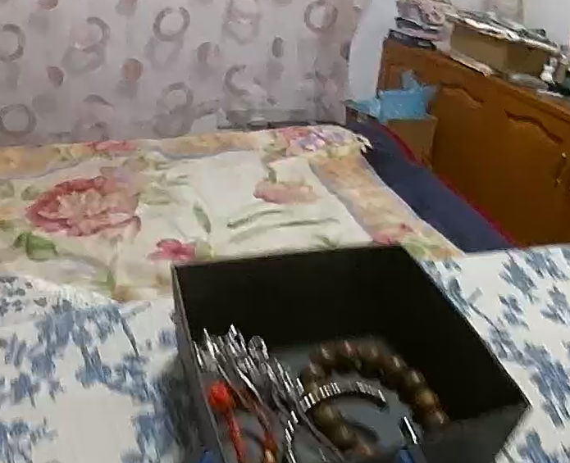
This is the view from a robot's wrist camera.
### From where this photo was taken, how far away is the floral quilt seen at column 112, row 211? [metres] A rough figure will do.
around 1.02 m

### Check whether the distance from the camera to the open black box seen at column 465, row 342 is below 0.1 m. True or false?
false

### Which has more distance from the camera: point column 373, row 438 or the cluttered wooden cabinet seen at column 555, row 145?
the cluttered wooden cabinet seen at column 555, row 145

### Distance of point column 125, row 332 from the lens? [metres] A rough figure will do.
around 0.28 m

